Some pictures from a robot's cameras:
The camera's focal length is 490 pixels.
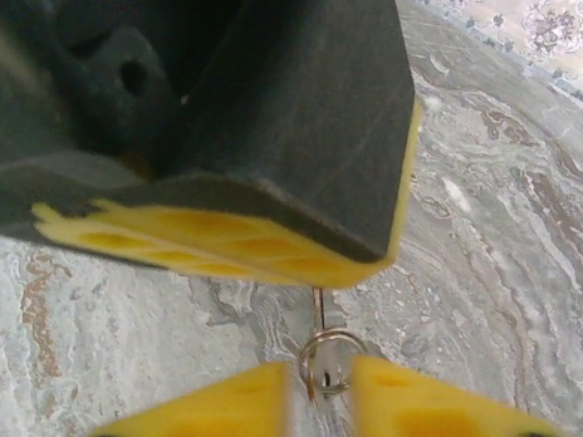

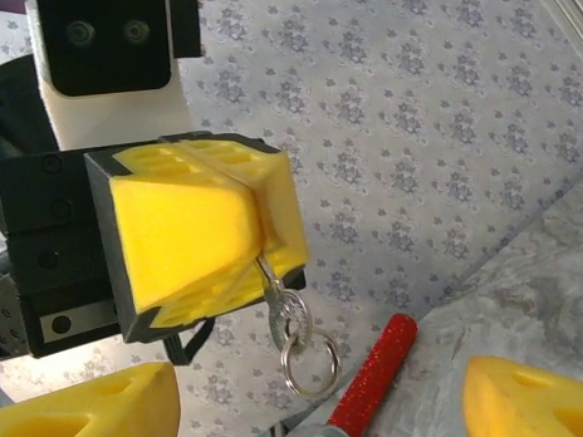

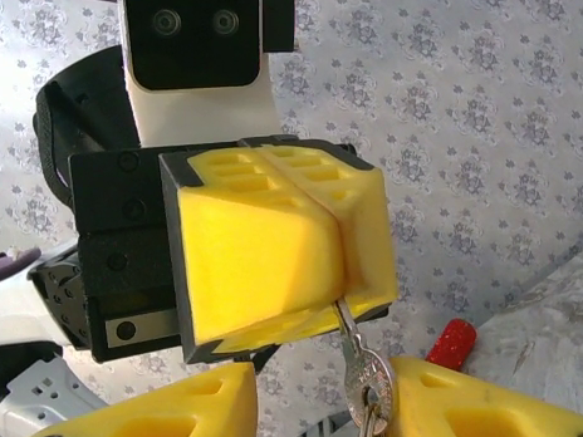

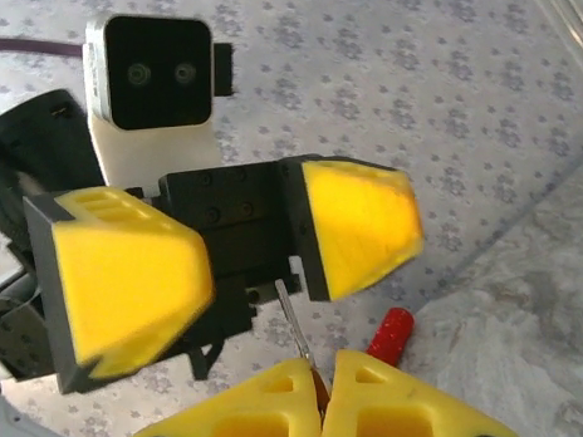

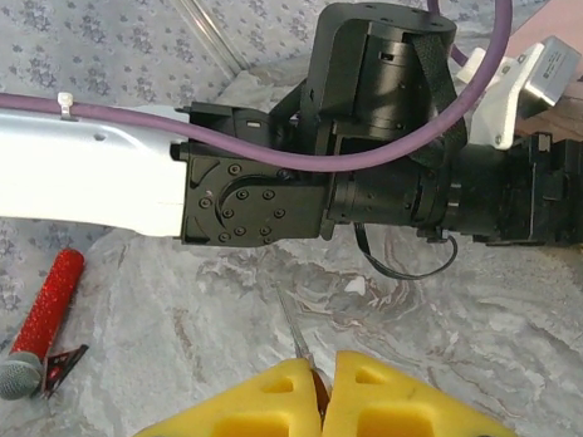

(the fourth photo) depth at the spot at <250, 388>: 80mm
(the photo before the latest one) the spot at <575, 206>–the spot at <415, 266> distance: 240mm
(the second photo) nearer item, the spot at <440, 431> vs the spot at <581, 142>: The spot at <440, 431>
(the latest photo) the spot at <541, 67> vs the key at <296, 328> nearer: The spot at <541, 67>
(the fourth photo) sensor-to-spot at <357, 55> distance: 700mm
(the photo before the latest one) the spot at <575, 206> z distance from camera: 624mm
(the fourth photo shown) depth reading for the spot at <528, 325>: 513mm
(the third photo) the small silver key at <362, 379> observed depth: 87mm
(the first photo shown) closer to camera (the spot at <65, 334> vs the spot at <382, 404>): The spot at <382, 404>
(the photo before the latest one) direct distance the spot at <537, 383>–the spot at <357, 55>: 483mm
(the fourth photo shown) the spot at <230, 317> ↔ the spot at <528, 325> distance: 427mm
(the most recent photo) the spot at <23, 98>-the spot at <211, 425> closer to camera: The spot at <211, 425>
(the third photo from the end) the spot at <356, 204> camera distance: 99mm
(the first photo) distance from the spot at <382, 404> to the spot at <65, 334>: 190mm
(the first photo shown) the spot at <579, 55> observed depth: 501mm
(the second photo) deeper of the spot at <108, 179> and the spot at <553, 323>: The spot at <553, 323>
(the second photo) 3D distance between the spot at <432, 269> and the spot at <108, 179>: 670mm
